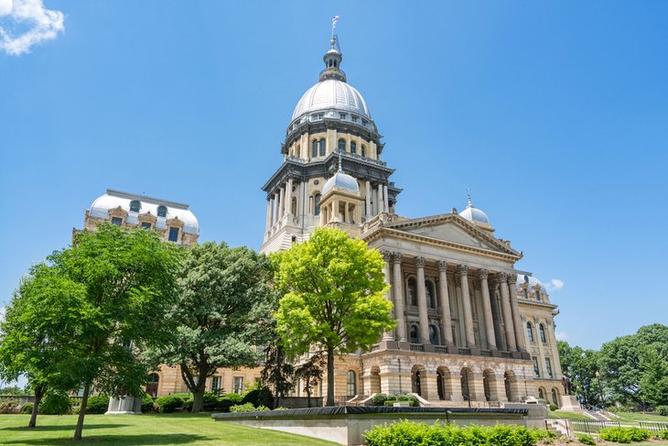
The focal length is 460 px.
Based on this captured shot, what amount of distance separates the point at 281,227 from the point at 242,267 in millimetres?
27768

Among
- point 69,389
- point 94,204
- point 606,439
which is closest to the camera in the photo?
point 69,389

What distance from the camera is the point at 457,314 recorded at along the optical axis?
5353cm

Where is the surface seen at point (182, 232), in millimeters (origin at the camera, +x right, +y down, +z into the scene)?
(-22504, 1360, 68625)

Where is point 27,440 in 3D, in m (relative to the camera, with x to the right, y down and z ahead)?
(-12.27, 8.73, 18.52)

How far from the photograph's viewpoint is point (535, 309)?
78.8 metres

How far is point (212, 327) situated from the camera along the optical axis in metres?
40.1

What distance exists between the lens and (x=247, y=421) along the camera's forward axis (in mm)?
26828

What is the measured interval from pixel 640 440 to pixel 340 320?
18886mm

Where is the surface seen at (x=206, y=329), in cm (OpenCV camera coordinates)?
(-1103, 917, 3991)

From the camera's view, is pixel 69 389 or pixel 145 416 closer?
pixel 69 389

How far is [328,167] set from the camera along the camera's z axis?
7144 centimetres

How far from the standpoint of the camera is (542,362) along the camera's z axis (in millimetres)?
75625

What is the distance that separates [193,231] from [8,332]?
161ft

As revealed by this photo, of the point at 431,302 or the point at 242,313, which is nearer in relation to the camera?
the point at 242,313

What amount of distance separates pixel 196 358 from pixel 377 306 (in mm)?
16577

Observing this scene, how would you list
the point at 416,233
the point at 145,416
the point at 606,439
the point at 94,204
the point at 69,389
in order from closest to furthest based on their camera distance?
the point at 69,389, the point at 606,439, the point at 145,416, the point at 416,233, the point at 94,204

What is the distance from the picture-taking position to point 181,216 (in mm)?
70562

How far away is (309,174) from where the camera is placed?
72562mm

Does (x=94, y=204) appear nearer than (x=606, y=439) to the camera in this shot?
No

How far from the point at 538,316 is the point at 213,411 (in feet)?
197

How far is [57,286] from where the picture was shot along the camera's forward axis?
62.5 ft

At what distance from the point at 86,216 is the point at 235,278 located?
35.6 m
